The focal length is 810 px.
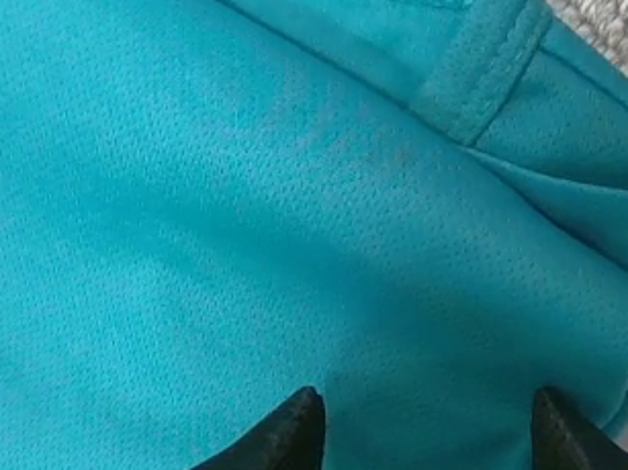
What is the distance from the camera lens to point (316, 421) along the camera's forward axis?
135 millimetres

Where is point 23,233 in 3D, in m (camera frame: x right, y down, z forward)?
(-0.059, 0.000, 0.177)

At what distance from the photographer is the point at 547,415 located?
4.85 inches

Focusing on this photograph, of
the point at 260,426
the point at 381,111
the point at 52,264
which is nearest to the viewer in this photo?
the point at 260,426

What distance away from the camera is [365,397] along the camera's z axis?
0.146 m

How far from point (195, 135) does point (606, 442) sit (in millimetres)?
87

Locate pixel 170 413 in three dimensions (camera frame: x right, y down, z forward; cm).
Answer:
(-2.8, 3.6, 16.2)

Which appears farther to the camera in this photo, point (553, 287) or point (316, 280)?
point (316, 280)

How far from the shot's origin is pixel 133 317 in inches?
6.55

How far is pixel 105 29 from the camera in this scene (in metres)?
0.157

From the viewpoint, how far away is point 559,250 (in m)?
0.129

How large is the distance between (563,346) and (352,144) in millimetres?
50

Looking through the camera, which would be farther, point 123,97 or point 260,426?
point 123,97

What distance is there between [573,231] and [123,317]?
90 mm

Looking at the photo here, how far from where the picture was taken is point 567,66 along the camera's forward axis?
140 millimetres

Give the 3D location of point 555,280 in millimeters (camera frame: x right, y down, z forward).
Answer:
(39, 7, 127)

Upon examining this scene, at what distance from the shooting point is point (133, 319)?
16.6 centimetres

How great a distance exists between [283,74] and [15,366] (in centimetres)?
8.6

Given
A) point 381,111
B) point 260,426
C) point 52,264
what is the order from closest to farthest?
point 260,426 → point 381,111 → point 52,264

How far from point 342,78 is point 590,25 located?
0.151ft

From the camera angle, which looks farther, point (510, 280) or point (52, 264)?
point (52, 264)

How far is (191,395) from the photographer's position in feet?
0.527

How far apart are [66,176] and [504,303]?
90mm
